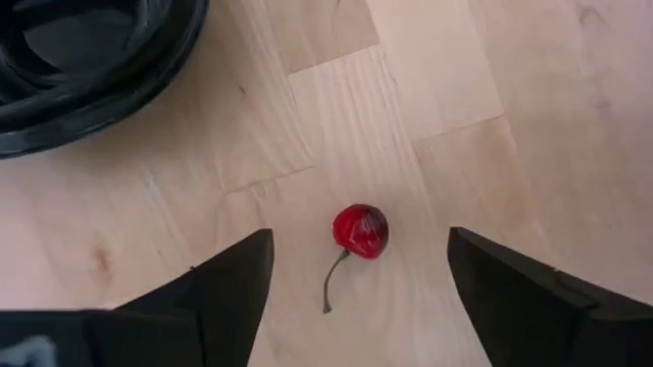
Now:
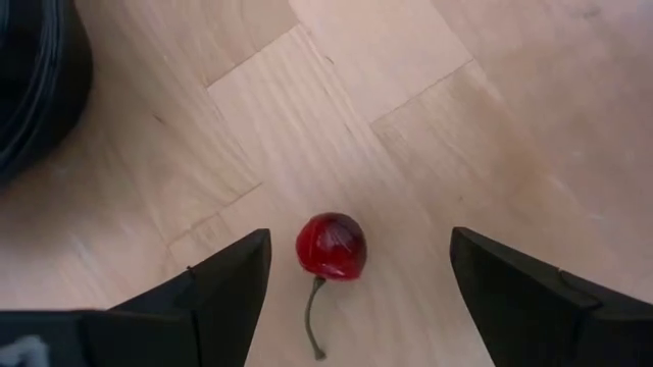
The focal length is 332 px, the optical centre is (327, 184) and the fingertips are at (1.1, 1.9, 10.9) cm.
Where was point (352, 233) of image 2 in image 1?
[381, 224]
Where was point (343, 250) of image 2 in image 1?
[371, 235]
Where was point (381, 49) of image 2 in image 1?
[437, 85]
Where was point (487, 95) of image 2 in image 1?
[506, 145]
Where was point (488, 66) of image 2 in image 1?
[514, 123]
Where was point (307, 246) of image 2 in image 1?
[343, 226]
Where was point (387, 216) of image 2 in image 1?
[406, 217]
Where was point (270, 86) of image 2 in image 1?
[342, 88]
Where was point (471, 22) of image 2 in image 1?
[513, 86]
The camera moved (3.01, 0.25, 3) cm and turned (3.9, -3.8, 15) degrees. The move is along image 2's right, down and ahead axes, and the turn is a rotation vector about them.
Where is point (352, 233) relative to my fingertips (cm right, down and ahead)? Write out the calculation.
In image 1: (381, 224)
Lens distortion: small
With the camera's turn undone = (381, 224) rotated by (-3.9, 3.8, -15) degrees = (416, 229)
Parallax in x = 416 − 352 = 64 px
Pixels from centre = 416 − 327 = 89 px
Depth = (focal length × move right − pixels from centre × move ahead) ÷ parallax = (332 × 3.01 − 89 × 3) ÷ 64 = (999.32 − 267) ÷ 64 = 732.32 ÷ 64 = 11.4 cm
Right of the camera = (x − centre x) × depth ÷ focal length = (352 − 327) × 11.4 ÷ 332 = 0.9 cm
Down from the camera = (y − centre y) × depth ÷ focal length = (233 − 184) × 11.4 ÷ 332 = 1.7 cm
From the fingertips = (right, down, depth) − fingertips = (0.9, 1.7, 11.4) − (1.1, 1.9, 10.9) = (-0.2, -0.2, 0.5) cm
Is that point where the fingertips would close? maybe
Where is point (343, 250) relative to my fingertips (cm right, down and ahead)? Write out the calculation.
In image 1: (371, 235)
Lens distortion: small
With the camera's turn undone = (371, 235) rotated by (-3.9, 3.8, -15) degrees = (409, 243)
Parallax in x = 409 − 343 = 66 px
Pixels from centre = 409 − 327 = 82 px
Depth = (focal length × move right − pixels from centre × move ahead) ÷ parallax = (332 × 3.01 − 82 × 3) ÷ 66 = (999.32 − 246) ÷ 66 = 753.32 ÷ 66 = 11.4 cm
Right of the camera = (x − centre x) × depth ÷ focal length = (343 − 327) × 11.4 ÷ 332 = 0.5 cm
Down from the camera = (y − centre y) × depth ÷ focal length = (250 − 184) × 11.4 ÷ 332 = 2.3 cm
From the fingertips = (right, down, depth) − fingertips = (0.5, 2.3, 11.4) − (1.1, 1.9, 10.9) = (-0.6, 0.4, 0.5) cm
Is that point where the fingertips would close? yes
